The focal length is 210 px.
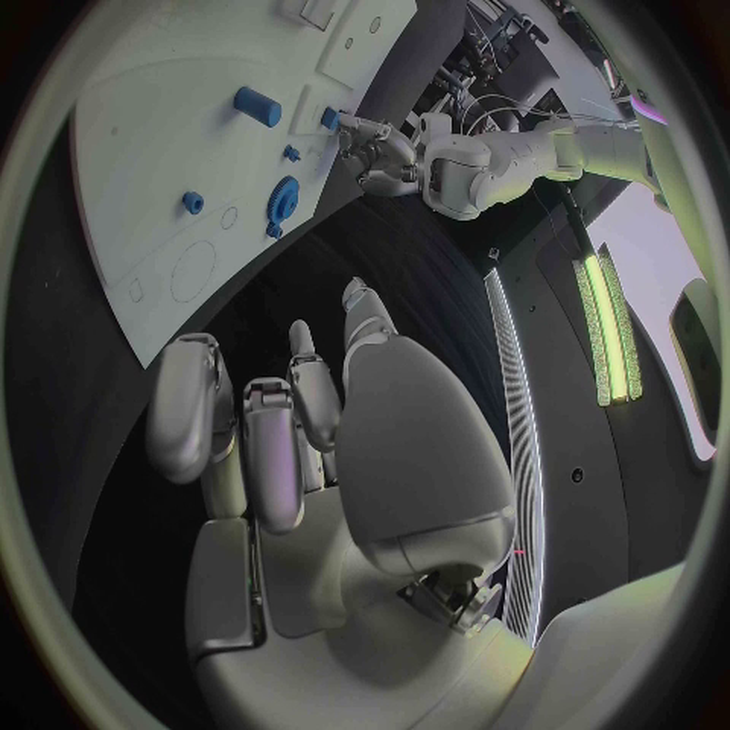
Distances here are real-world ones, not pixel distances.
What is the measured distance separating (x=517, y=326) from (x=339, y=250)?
5.966ft

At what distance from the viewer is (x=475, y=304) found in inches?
71.99

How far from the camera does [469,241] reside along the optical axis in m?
2.45

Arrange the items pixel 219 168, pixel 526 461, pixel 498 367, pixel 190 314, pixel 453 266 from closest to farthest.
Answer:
pixel 219 168
pixel 190 314
pixel 526 461
pixel 498 367
pixel 453 266

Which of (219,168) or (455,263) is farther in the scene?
(455,263)

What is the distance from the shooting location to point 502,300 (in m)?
2.03

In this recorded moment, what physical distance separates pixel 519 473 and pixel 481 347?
831 mm

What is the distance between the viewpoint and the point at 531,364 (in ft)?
4.39

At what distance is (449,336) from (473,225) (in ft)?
6.73

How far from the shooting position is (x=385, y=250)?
1.20 meters

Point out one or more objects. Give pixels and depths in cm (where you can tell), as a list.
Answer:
- gear [283,199]: 23.7 cm
- board [151,169]

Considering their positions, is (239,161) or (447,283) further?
(447,283)

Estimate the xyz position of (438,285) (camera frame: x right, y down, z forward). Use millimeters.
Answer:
(613, -493, 1466)

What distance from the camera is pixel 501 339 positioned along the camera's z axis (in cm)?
178.0

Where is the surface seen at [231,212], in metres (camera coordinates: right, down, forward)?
(-0.139, -0.134, 0.175)

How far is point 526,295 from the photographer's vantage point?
1708mm

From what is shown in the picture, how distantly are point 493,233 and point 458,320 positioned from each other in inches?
74.25

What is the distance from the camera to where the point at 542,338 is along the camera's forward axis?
134.3 centimetres
